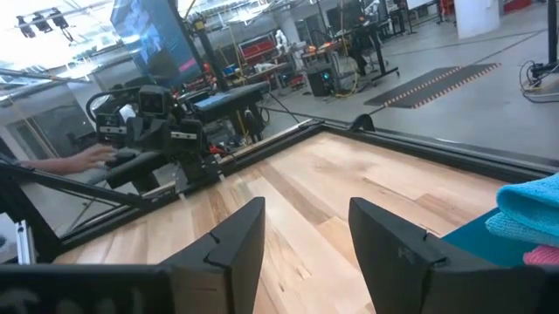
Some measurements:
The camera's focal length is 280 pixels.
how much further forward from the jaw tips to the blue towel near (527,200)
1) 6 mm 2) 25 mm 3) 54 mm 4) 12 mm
3)

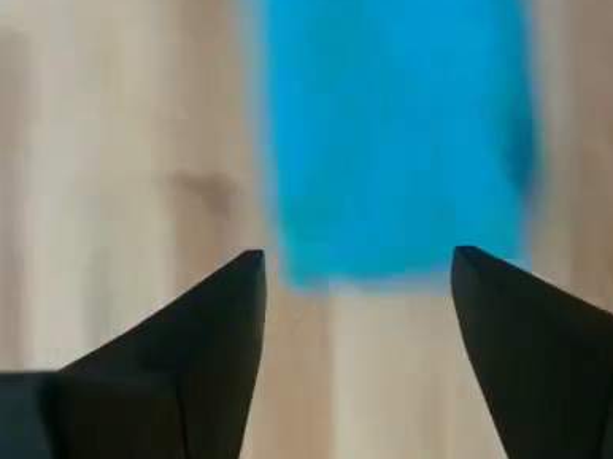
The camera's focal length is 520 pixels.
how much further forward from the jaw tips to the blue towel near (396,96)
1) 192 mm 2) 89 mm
2)

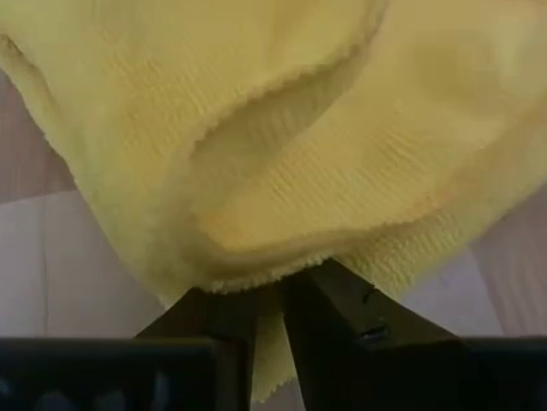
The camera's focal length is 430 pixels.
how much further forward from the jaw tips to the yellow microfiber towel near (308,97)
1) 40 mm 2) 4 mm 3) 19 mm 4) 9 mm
3)

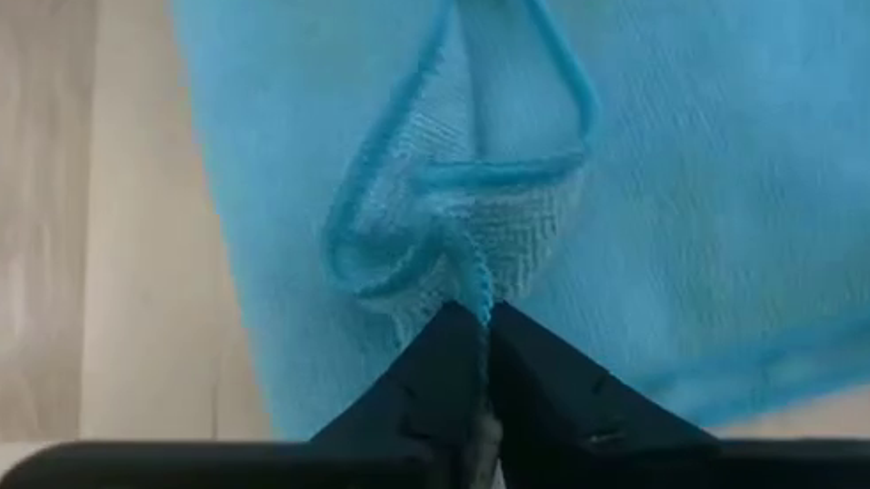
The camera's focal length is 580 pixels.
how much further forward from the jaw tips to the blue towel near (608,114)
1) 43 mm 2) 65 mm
2)

